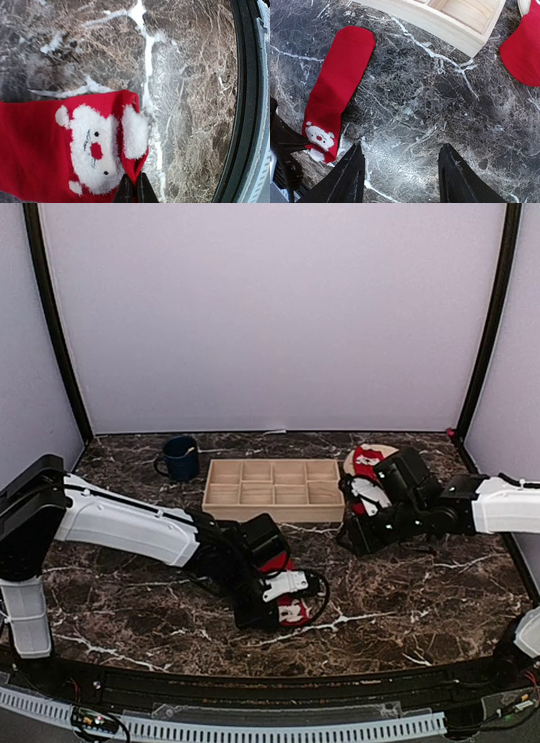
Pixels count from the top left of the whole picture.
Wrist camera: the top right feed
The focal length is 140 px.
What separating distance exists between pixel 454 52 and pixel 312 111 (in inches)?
9.28

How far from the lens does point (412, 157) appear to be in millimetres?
188

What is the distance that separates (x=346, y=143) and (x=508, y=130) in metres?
0.242

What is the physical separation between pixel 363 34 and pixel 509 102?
0.789ft

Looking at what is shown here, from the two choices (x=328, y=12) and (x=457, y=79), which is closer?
(x=457, y=79)

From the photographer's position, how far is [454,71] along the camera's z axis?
18.2cm

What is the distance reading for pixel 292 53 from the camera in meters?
0.238

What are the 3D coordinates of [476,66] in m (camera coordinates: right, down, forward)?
(0.104, -0.048, 0.177)

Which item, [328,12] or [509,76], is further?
[328,12]

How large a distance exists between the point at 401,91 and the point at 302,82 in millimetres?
188

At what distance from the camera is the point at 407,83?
0.193 metres

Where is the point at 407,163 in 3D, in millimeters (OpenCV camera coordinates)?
(10, 85, 189)

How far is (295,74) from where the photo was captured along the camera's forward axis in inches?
9.14

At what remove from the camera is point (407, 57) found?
194 millimetres

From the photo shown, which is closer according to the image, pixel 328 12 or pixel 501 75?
pixel 501 75

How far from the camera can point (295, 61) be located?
0.768 feet

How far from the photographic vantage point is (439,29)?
16.3 centimetres
